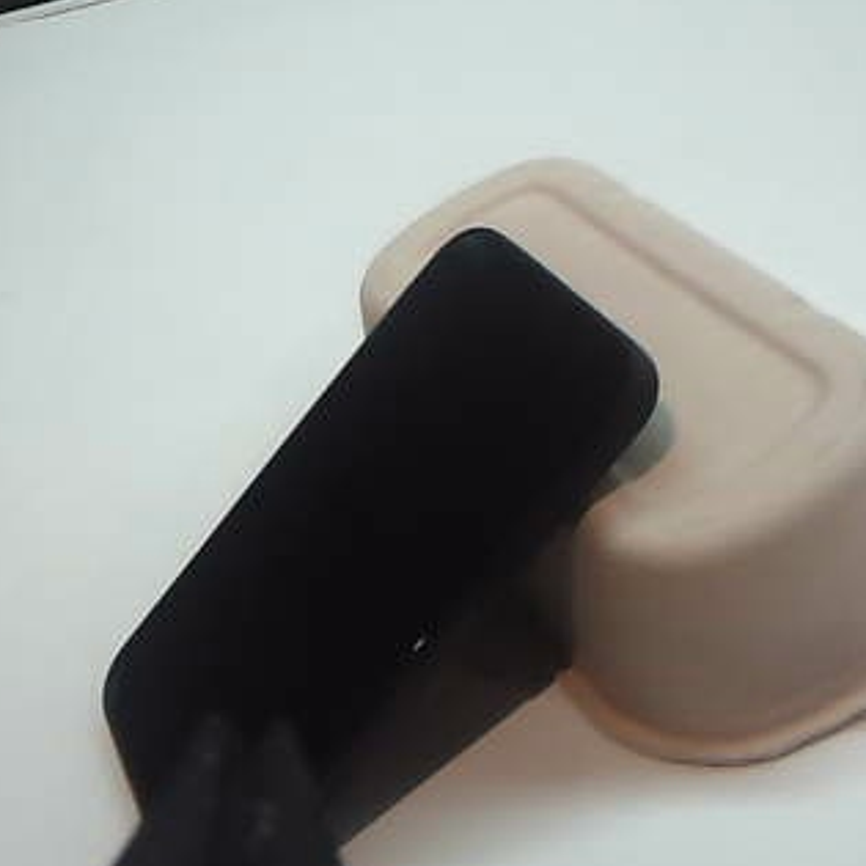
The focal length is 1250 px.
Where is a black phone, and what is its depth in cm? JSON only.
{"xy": [347, 608], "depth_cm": 28.0}
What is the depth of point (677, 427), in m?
0.280
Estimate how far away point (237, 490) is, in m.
0.387
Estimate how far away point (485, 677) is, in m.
0.305
